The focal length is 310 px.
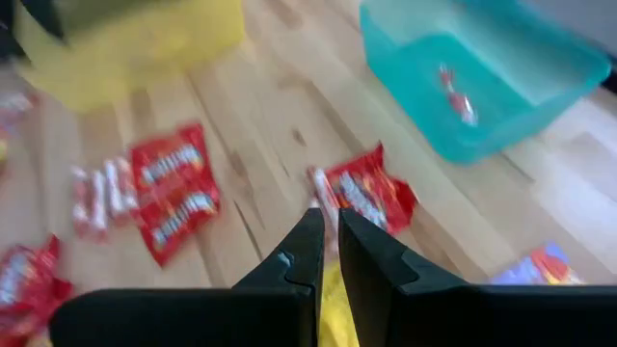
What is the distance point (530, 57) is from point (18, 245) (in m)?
0.515

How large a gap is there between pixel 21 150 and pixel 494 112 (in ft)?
1.695

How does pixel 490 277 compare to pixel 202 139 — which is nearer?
pixel 490 277

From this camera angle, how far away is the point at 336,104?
0.332 metres

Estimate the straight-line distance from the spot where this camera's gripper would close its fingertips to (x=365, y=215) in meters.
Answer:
0.150

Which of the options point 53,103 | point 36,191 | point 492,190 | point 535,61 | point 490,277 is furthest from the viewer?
point 53,103

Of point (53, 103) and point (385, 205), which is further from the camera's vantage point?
point (53, 103)

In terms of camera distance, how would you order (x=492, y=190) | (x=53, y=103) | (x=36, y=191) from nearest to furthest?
(x=492, y=190) < (x=36, y=191) < (x=53, y=103)

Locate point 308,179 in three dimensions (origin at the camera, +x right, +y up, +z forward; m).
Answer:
(0.000, -0.007, 0.291)

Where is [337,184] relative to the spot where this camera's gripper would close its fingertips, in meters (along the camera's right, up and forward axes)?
(0.016, 0.008, 0.169)

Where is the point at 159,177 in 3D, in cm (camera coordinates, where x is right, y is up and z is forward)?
(-14.6, -0.5, 30.8)

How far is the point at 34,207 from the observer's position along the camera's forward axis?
0.317m

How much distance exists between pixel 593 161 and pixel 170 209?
0.369 metres

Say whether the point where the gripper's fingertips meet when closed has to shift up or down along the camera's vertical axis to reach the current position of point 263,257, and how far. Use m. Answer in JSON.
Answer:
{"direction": "down", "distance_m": 0.052}

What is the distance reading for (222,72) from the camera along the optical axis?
38.3 centimetres

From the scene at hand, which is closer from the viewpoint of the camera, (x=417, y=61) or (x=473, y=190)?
(x=473, y=190)

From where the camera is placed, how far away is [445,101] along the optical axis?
235mm

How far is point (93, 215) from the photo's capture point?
292 millimetres

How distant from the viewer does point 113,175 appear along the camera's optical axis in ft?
1.024

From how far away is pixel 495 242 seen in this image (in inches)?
9.47

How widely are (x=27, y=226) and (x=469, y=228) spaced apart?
40.9 cm

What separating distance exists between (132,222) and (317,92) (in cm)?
22.7

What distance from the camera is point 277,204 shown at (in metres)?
0.282

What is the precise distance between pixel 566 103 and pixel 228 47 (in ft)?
1.156

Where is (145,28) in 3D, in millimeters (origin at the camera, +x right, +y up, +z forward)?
(-175, 155, 335)

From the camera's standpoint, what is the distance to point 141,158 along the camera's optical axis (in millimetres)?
326

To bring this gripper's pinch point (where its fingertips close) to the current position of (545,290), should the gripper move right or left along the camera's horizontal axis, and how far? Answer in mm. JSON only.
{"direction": "right", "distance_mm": 19}
